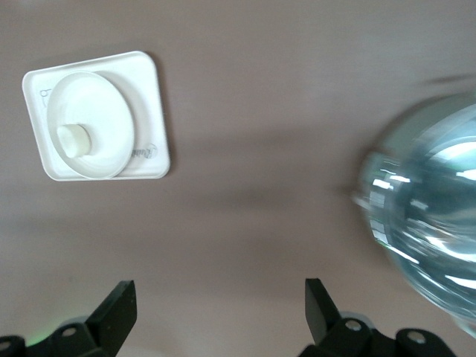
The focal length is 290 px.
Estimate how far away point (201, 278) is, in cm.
56.5
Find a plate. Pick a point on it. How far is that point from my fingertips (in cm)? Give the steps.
Where the fingertips would meet: at (220, 284), depth ≈ 16.4 cm
Plate: at (85, 100), depth ≈ 53.8 cm
Ahead = object depth − fingertip depth = 53.8 − 16.4 = 37.4 cm
Right of the fingertips ≈ -28.0 cm
Down from the fingertips ≈ -21.0 cm
Straight-line distance = √(ahead² + right² + down²) = √(37.4² + (-28.0)² + (-21.0)²) = 51.2 cm
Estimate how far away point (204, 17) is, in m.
0.437
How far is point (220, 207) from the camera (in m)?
0.513
